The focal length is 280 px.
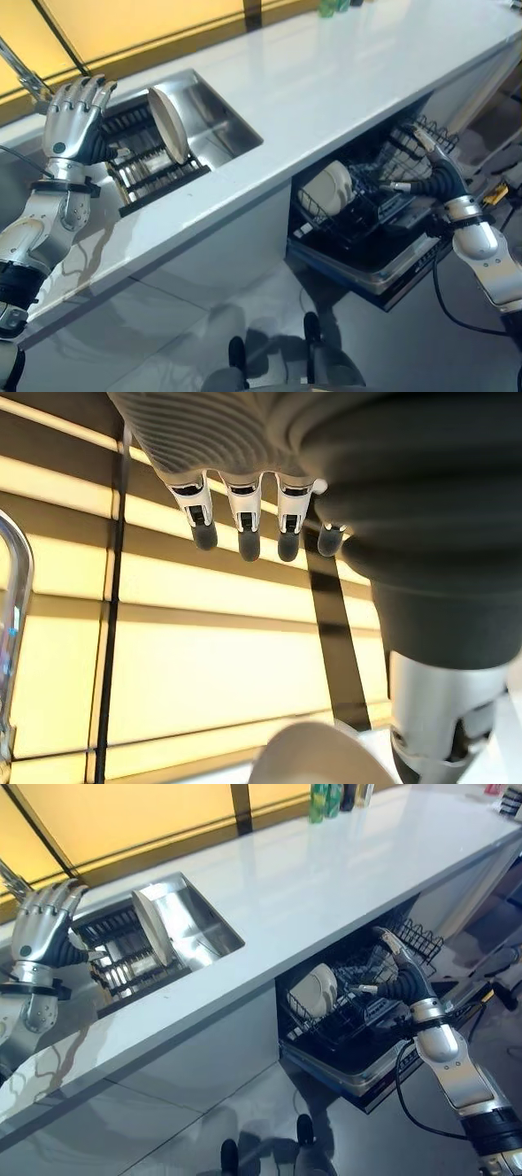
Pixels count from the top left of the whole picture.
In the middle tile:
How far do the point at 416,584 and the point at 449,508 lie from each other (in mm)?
20

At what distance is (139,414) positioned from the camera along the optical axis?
7.4 centimetres

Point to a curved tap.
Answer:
(6, 634)

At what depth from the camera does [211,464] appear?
9.0cm

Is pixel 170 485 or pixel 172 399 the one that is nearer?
pixel 172 399

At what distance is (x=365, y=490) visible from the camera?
0.064 m

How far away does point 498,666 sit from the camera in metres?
0.083

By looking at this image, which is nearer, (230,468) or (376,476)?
(376,476)

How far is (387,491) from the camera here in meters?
0.062

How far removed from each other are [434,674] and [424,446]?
0.074 meters

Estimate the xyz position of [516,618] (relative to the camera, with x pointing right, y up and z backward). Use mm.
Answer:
(66, -8, -72)

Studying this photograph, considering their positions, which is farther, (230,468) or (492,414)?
(230,468)

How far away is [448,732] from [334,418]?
0.378ft

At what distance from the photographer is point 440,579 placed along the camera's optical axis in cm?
6.6

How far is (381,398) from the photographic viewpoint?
5.3 centimetres

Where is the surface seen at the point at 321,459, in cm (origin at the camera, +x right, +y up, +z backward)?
(1.4, 2.9, -6.6)

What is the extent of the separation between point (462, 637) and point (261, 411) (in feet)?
0.258

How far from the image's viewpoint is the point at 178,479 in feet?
0.333
